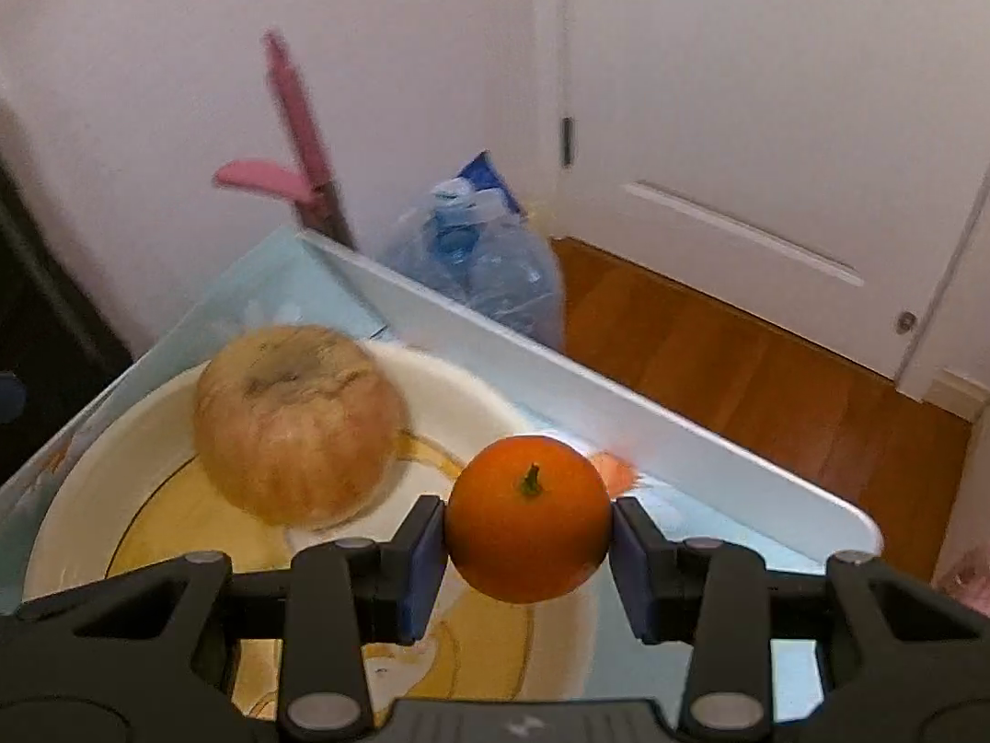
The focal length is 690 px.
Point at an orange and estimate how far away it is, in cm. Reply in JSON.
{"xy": [525, 525], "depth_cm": 12.9}
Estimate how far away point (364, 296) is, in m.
0.293
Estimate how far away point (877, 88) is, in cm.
87.2
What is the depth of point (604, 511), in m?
0.135
